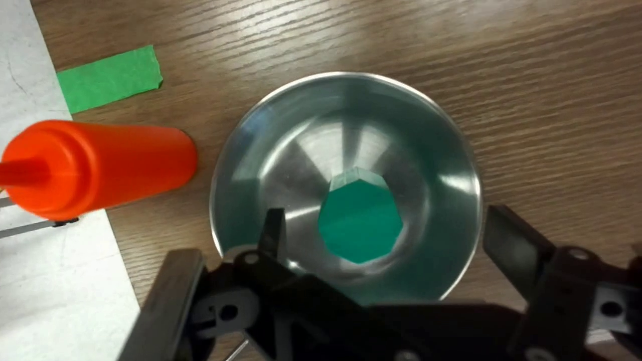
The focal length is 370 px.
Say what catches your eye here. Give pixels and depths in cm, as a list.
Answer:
- pan (281, 165): 21.0 cm

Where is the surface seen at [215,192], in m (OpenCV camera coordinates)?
(-0.056, 0.005, 0.194)

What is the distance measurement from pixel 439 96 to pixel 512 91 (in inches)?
1.49

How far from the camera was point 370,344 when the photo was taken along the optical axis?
7.3 cm

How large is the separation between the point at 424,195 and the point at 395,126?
42mm

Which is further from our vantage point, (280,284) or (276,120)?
(276,120)

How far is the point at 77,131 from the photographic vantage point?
0.130 metres

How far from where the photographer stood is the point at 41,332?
1095mm

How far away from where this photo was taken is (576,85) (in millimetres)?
194

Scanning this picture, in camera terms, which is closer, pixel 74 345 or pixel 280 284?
pixel 280 284

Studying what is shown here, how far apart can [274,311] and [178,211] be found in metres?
0.149

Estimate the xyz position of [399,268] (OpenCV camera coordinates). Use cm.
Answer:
(4.4, 4.9, 20.9)

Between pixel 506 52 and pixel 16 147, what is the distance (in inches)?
8.61

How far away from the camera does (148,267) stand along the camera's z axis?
0.233 metres

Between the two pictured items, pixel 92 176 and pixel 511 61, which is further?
pixel 511 61

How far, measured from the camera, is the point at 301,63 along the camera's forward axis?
0.663 feet

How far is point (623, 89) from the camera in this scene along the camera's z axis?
0.192m

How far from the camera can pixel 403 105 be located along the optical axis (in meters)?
0.181
